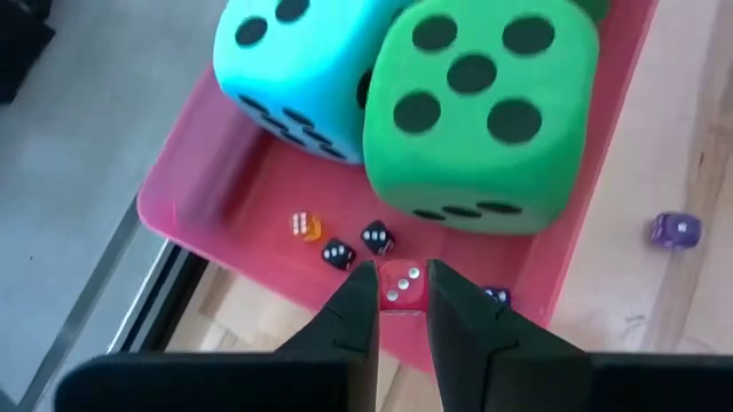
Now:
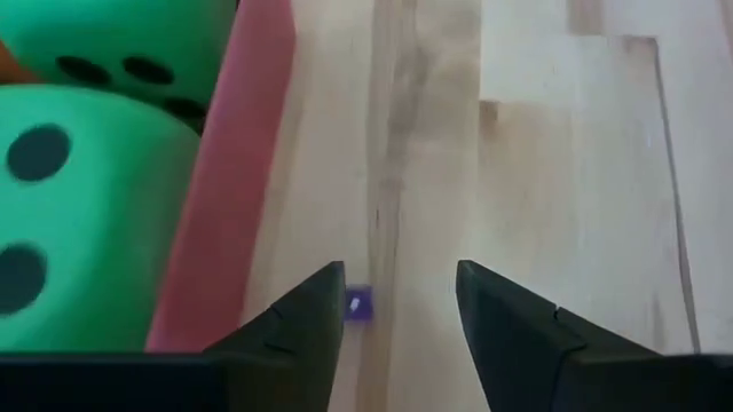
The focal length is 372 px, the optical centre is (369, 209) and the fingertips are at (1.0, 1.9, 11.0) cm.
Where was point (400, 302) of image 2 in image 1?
[718, 240]
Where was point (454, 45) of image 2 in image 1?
out of view
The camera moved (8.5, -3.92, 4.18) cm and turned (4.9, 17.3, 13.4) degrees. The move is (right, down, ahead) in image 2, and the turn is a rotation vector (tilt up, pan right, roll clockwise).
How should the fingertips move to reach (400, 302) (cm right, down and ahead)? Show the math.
In image 1: (718, 240)
Lens distortion: small
With the camera's turn undone = (718, 240) rotated by (-4.9, -17.3, -13.4) degrees = (552, 208)
Disparity in x = 552 - 400 = 152 px
Pixels from centre = 552 - 369 = 183 px
Depth = (focal length · move right - pixels from centre · move ahead) / disparity = (372 · 8.5 - 183 · 4.18) / 152 = (3162 - 764.94) / 152 = 2397.06 / 152 = 15.8 cm
Right of the camera = (x - centre x) · depth / focal length = (400 - 369) · 15.8 / 372 = 1.3 cm
Down from the camera = (y - centre y) · depth / focal length = (302 - 209) · 15.8 / 372 = 4.0 cm
Offset = (right, down, depth) - fingertips = (1.3, 4.0, 15.8) - (1.0, 1.9, 11.0) = (0.3, 2.1, 4.8) cm
Between the fingers? no
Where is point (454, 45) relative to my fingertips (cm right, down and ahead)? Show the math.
In image 1: out of view, so can't triangulate
Estimated depth ≈ 19.3 cm
Right of the camera = (x - centre x) · depth / focal length = (454 - 369) · 19.3 / 372 = 4.4 cm
Down from the camera = (y - centre y) · depth / focal length = (45 - 209) · 19.3 / 372 = -8.5 cm
Offset = (right, down, depth) - fingertips = (4.4, -8.5, 19.3) - (1.0, 1.9, 11.0) = (3.4, -10.4, 8.3) cm
Between the fingers? no
